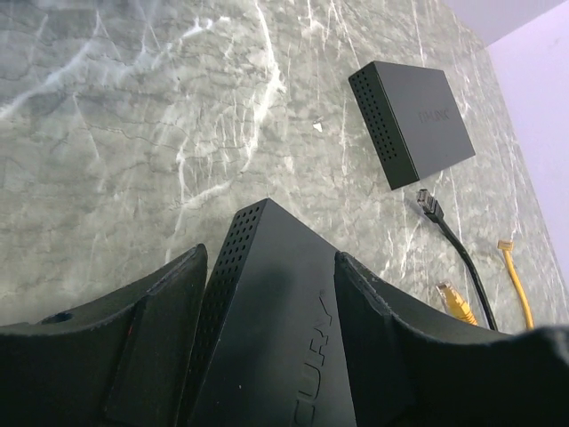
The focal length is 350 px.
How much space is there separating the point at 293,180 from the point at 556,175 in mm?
658

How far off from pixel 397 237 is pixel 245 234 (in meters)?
0.16

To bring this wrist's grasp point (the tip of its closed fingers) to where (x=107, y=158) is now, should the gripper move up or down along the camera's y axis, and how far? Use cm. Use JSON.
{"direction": "up", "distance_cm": 4.1}

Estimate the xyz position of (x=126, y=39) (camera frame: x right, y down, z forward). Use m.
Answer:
(-0.072, -0.081, 0.158)

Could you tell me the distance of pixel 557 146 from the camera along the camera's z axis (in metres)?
0.63

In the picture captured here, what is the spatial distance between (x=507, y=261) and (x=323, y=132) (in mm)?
317

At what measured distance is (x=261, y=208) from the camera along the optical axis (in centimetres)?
15.5

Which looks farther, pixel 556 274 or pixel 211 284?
pixel 556 274

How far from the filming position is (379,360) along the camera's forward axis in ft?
0.26

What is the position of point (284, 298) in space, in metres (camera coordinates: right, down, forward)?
(0.000, 0.035, 0.146)

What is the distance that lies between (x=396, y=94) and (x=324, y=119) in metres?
0.08

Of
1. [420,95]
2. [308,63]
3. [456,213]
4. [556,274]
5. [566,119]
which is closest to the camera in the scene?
[308,63]

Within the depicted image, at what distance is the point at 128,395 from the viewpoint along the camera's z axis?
77 mm

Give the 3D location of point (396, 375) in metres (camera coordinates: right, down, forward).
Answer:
(0.022, 0.032, 0.068)

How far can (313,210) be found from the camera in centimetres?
21.3

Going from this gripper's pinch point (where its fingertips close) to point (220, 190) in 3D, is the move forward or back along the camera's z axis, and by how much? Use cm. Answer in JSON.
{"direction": "forward", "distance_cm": 2.2}

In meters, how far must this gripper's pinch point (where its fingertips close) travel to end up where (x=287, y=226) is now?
0.02

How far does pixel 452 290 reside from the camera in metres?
0.30

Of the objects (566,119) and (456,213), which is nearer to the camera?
(456,213)

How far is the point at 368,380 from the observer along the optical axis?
9.0cm

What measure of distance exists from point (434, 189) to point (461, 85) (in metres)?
0.26

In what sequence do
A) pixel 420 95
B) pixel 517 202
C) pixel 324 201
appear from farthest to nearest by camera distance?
pixel 517 202 → pixel 420 95 → pixel 324 201

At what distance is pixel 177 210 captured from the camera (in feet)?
0.50

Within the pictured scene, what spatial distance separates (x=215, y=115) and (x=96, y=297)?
4.14 inches

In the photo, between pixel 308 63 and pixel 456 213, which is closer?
pixel 308 63

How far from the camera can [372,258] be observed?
0.789 ft

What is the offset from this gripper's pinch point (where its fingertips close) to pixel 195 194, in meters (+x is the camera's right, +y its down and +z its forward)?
(-0.035, -0.028, 0.012)
